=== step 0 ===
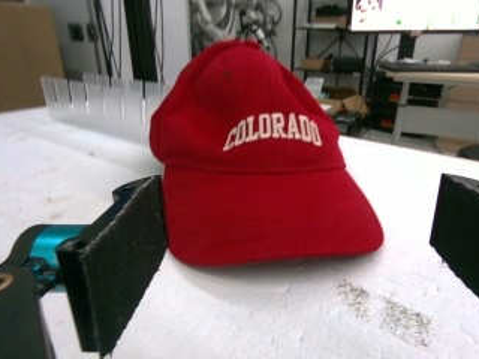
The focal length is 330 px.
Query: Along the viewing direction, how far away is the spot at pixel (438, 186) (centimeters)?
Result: 30.3
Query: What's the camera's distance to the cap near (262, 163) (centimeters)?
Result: 23.3
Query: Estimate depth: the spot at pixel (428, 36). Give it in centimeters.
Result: 257.4
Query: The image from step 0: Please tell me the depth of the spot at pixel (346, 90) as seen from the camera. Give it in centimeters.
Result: 271.1
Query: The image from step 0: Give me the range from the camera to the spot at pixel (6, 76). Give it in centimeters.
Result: 182.5
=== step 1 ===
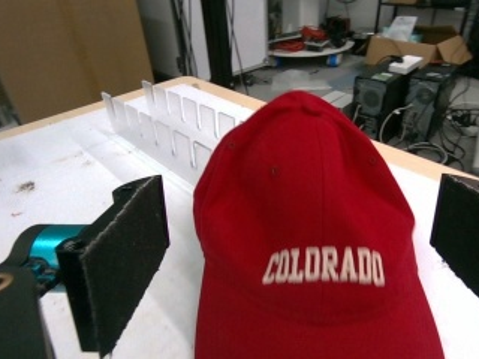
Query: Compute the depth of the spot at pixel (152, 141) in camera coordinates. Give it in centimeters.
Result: 42.3
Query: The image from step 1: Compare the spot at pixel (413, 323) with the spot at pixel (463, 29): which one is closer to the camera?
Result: spot at pixel (413, 323)
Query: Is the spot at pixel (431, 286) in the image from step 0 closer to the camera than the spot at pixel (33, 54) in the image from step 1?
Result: yes
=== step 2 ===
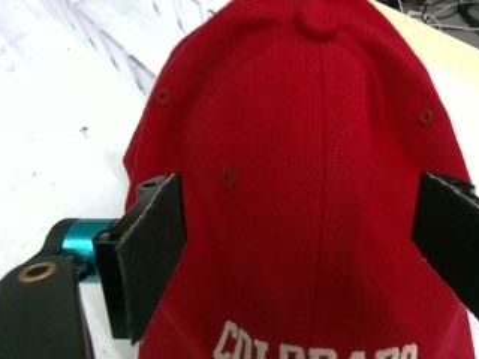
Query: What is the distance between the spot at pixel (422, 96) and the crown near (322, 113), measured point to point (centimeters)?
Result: 6.0
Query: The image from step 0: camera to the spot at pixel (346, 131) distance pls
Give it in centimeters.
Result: 173.1
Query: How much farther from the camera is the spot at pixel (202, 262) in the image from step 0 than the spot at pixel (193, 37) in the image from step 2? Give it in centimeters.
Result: 6.2
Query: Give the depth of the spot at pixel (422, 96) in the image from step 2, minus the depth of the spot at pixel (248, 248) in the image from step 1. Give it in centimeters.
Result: -8.7
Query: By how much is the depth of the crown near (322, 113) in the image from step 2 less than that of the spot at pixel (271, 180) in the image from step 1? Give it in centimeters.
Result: 11.5
